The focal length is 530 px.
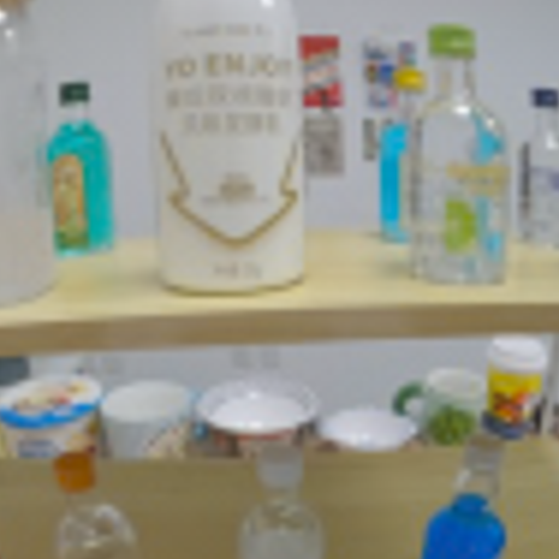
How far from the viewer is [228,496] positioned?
327 mm

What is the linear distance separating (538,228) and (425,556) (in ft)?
0.625

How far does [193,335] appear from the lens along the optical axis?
6.00 inches

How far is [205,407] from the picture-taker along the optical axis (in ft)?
2.089

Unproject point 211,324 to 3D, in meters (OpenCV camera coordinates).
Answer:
(-0.020, 0.013, 0.152)

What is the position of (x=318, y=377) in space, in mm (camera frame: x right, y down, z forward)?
(163, 405, 2135)

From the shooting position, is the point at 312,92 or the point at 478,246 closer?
the point at 478,246

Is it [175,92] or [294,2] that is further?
[294,2]

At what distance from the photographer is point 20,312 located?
16.1cm

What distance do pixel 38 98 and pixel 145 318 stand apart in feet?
0.334

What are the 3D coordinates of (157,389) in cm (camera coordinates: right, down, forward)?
(-16.2, 14.4, 66.5)

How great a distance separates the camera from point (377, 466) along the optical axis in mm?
360

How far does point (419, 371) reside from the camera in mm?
2152

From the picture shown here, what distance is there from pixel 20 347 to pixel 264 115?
0.348 feet

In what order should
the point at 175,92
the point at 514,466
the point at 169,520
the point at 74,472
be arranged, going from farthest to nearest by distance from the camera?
the point at 514,466
the point at 169,520
the point at 74,472
the point at 175,92

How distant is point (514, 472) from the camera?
340 mm

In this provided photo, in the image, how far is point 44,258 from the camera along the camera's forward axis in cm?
18.5

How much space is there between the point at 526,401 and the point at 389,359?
4.946ft

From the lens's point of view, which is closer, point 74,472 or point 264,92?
point 264,92

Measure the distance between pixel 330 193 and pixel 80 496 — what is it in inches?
72.58

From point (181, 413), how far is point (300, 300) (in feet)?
1.615

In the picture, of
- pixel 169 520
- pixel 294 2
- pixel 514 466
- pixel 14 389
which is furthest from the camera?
pixel 294 2

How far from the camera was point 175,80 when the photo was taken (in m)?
0.154
